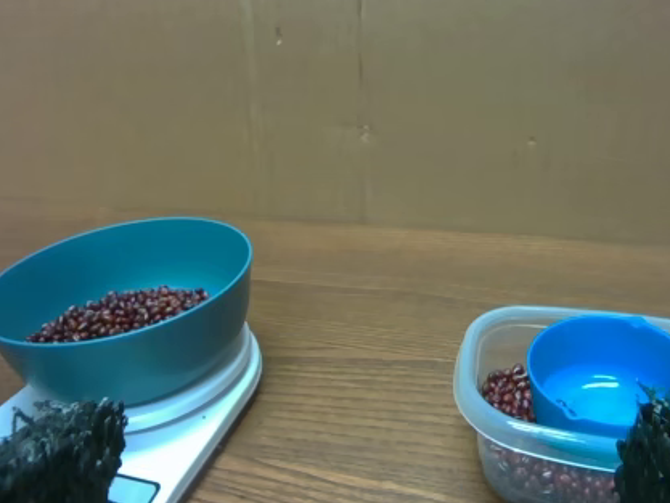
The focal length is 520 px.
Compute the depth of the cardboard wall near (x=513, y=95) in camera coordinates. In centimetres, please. 54.1 cm
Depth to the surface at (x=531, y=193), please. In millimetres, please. 577 mm
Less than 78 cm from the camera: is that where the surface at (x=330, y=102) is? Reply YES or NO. YES
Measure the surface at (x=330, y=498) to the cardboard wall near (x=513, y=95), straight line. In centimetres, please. 43.6 cm
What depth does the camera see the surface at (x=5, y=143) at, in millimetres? 795 mm
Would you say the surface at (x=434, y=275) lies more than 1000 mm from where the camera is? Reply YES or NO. NO
